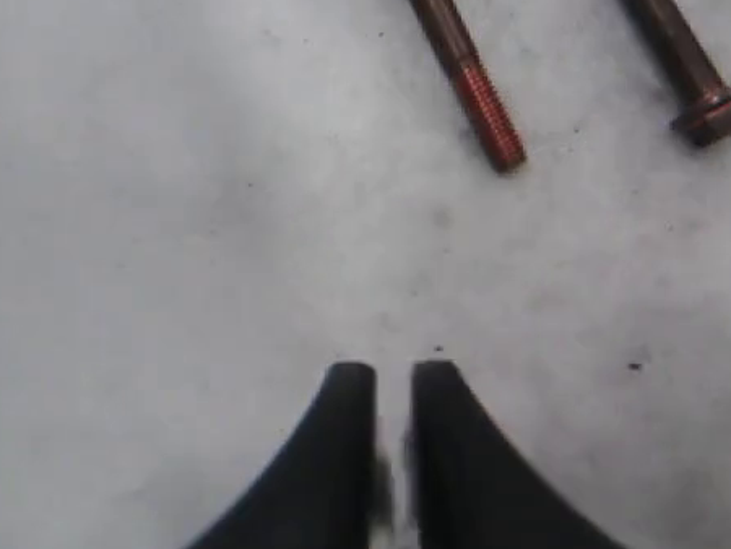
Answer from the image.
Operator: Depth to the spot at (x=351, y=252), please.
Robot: Roughly 19.7 centimeters from the viewpoint.
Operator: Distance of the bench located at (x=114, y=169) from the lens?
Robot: It's 20.1 centimeters away.
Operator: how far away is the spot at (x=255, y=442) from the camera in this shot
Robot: About 20.3 centimeters.
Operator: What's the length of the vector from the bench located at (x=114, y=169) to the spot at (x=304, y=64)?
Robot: Roughly 5.5 centimeters.
